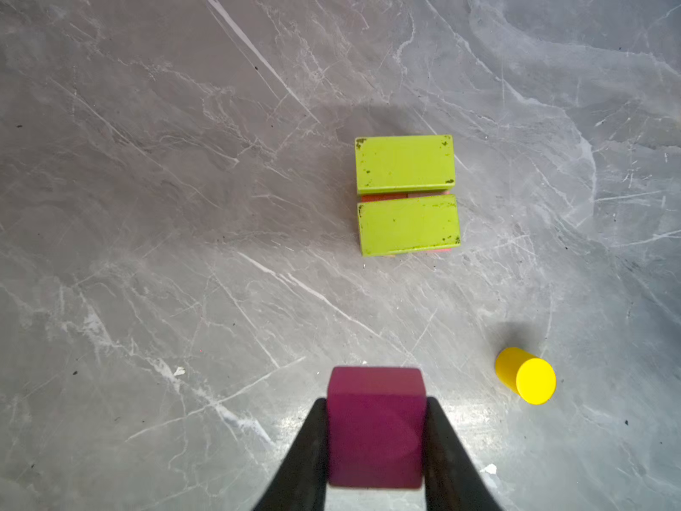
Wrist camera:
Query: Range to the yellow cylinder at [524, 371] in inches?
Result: 8.0in.
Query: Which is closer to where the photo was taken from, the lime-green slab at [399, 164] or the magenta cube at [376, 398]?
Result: The magenta cube.
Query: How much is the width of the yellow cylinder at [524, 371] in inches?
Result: 1.1in.
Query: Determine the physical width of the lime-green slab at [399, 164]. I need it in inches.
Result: 1.2in.
